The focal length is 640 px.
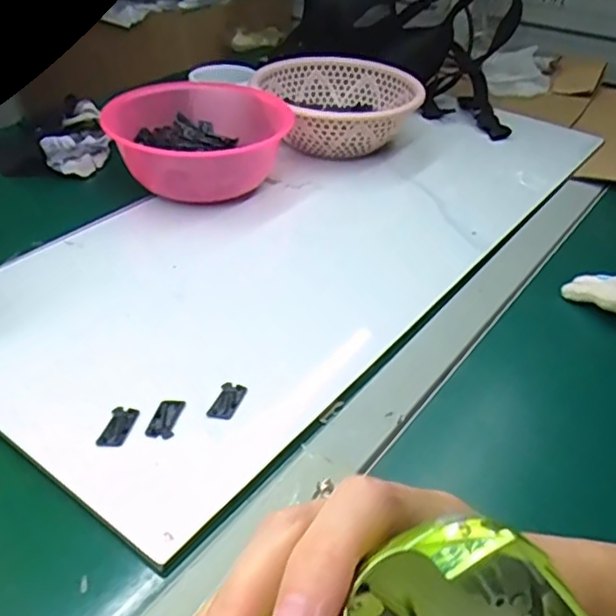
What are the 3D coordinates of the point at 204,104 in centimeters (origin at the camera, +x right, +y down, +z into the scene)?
(-12.1, -23.7, 75.0)

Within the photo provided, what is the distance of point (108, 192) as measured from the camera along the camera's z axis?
0.77 meters

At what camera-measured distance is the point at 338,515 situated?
14.4cm

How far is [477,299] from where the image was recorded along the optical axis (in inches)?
22.69

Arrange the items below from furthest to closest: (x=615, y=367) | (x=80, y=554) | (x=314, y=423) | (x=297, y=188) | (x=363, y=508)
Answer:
(x=297, y=188) > (x=615, y=367) > (x=314, y=423) > (x=80, y=554) > (x=363, y=508)

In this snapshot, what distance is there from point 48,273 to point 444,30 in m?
0.62

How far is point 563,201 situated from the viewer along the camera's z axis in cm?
74.6

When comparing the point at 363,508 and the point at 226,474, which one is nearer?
the point at 363,508

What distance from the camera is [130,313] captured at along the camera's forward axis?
53.7cm

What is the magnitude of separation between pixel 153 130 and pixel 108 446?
1.415 feet

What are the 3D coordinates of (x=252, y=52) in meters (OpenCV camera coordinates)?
(-0.110, -0.508, 1.278)

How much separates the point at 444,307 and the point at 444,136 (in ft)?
1.29

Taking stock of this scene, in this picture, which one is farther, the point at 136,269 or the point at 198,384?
the point at 136,269

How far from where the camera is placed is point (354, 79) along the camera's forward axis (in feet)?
2.84

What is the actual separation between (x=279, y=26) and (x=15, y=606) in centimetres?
117.6

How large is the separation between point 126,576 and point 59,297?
26.9 cm

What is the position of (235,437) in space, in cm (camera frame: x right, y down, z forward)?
(-4.8, 8.7, 43.1)

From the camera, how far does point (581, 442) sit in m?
0.58

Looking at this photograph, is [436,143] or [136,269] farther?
[436,143]

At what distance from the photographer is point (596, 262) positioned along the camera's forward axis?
24.91 inches

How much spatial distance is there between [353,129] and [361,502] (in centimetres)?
62.9

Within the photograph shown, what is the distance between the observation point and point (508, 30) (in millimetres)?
803

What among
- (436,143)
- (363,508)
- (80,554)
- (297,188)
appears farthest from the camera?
(436,143)
